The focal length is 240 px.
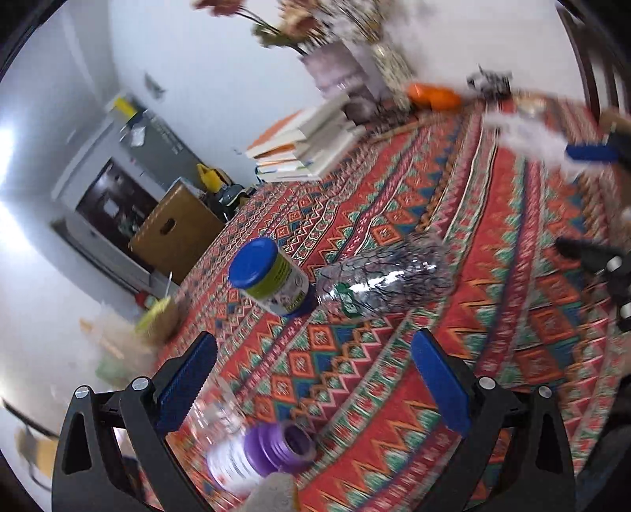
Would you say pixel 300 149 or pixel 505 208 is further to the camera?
pixel 300 149

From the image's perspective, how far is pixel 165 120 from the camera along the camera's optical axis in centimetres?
197.6

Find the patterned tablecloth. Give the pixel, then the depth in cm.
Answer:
(493, 243), 19.4 cm

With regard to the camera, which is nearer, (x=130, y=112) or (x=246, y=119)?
(x=246, y=119)

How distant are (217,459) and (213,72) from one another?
148.9 centimetres

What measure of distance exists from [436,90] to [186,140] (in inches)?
106.07

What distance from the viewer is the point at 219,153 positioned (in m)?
1.999

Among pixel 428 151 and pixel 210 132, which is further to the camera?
pixel 210 132

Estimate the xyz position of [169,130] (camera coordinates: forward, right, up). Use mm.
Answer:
(2156, -1681, 1566)

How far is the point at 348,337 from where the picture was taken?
0.235 meters

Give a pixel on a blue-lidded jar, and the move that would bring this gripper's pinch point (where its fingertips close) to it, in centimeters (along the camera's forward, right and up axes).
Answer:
(270,277), offset (9.2, -3.9, 2.3)

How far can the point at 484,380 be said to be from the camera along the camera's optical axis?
6.3 cm

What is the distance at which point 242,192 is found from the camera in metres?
2.320

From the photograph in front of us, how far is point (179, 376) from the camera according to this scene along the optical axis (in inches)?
2.90

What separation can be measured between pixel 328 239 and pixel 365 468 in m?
0.287

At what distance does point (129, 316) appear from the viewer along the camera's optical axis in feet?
7.238

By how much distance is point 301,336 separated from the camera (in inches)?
10.62

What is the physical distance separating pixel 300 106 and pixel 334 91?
490 mm

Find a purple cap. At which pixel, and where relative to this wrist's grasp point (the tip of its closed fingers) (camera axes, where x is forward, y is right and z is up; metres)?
(260,448), offset (0.017, -0.042, -0.111)

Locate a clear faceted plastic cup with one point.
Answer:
(386,281)

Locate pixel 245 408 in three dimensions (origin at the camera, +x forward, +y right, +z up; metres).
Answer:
(0.247, -0.081, -0.174)
